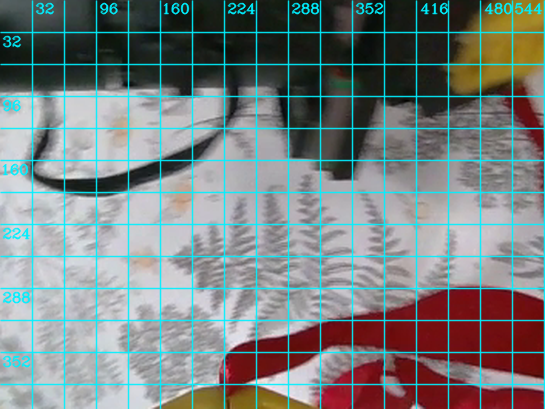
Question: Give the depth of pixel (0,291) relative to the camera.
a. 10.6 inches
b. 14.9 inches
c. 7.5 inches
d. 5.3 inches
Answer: b

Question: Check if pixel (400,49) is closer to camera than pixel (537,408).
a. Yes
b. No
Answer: a

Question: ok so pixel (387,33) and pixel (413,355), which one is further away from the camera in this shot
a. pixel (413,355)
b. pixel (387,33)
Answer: a

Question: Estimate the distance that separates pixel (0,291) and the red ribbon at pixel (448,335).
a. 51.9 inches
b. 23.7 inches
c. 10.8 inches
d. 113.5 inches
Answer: c

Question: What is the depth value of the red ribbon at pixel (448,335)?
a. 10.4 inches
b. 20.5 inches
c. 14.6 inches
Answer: a

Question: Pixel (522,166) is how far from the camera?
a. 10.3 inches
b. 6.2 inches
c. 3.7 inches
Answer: a

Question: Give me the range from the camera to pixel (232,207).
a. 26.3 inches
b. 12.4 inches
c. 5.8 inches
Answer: b

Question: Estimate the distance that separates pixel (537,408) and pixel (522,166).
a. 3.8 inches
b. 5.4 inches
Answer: a

